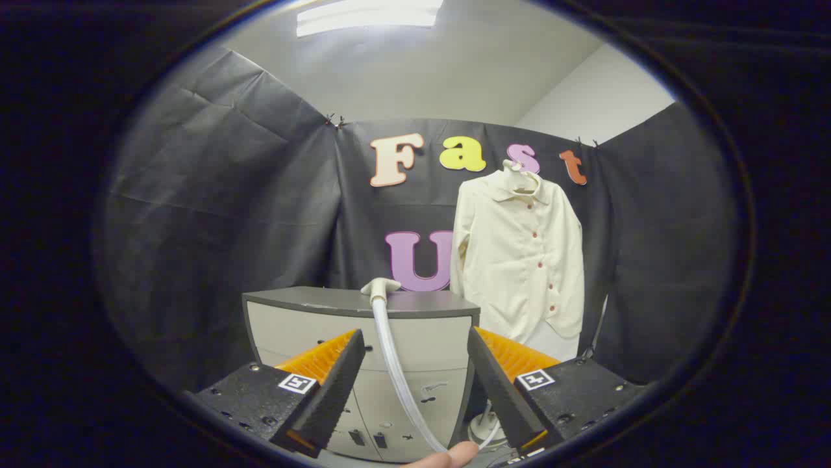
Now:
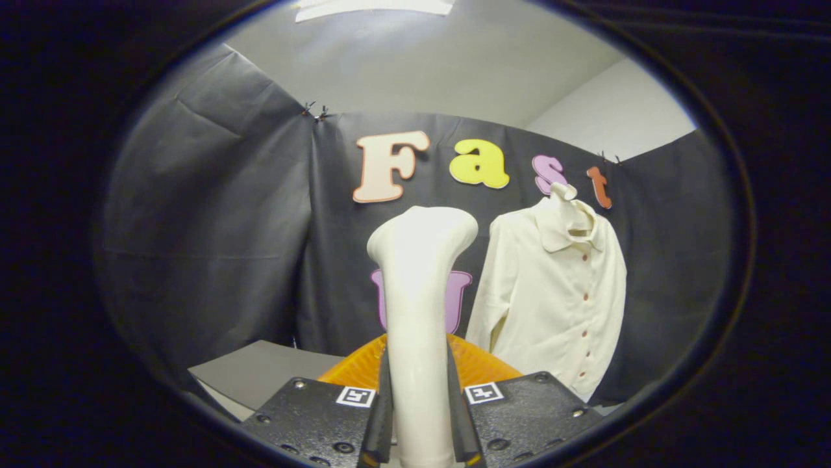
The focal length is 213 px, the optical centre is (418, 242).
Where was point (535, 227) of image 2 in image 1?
[487, 187]
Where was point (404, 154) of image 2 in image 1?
[406, 151]
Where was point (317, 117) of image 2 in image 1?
[336, 125]
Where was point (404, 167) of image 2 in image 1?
[406, 160]
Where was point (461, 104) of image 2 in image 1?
[456, 104]
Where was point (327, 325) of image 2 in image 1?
[352, 278]
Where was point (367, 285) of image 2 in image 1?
[382, 246]
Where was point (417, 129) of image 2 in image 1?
[414, 131]
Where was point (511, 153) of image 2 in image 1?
[488, 144]
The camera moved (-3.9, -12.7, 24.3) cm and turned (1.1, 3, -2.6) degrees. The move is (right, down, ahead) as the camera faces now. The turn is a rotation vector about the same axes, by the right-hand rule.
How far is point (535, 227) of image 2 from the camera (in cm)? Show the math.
In image 1: (487, 187)
Lens distortion: too large to triangulate
Depth by eye ≈ 36.5 cm
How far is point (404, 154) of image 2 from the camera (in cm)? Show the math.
In image 1: (406, 151)
Lens distortion: too large to triangulate
Depth by eye ≈ 70.5 cm
